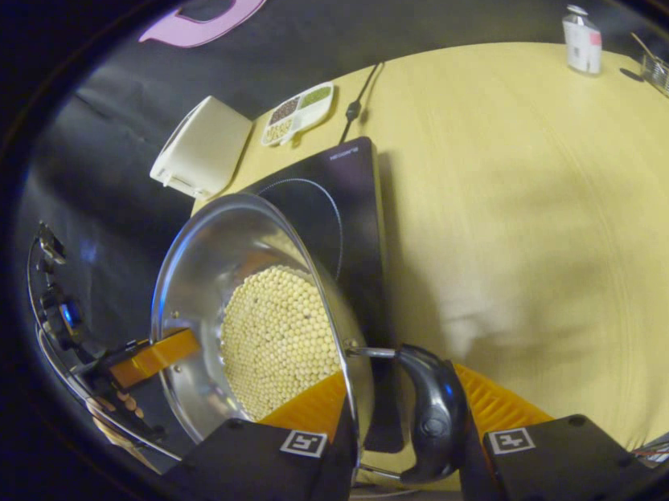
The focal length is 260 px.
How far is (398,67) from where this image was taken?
0.377m

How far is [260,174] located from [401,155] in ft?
0.910

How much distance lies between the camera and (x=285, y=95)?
1.662 feet

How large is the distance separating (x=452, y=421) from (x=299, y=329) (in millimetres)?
159

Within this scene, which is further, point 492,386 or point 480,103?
point 480,103

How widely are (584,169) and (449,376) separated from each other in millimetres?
277

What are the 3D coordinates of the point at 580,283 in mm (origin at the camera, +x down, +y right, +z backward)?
(31, 212, -149)

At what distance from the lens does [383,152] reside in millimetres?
318

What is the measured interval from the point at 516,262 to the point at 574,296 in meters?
0.069

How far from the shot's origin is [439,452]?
70 millimetres

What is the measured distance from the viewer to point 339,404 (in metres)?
0.098

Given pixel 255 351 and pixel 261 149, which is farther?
pixel 261 149

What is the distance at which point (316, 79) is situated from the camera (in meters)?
0.460

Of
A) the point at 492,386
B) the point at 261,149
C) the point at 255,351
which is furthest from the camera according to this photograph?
the point at 261,149

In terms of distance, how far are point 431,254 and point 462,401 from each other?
0.180m

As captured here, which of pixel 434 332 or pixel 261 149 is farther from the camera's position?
pixel 261 149

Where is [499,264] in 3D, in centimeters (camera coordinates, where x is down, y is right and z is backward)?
(1.4, 14.9, -20.0)

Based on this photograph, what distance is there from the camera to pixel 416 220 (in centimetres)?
26.2

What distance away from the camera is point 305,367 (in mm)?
200

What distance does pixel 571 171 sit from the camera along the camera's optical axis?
17.4cm

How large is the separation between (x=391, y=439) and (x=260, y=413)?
0.139 metres

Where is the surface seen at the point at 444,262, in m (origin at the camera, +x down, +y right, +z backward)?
(0.013, 0.105, -0.233)

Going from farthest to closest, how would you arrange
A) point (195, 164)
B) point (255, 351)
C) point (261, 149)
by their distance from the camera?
point (261, 149), point (195, 164), point (255, 351)
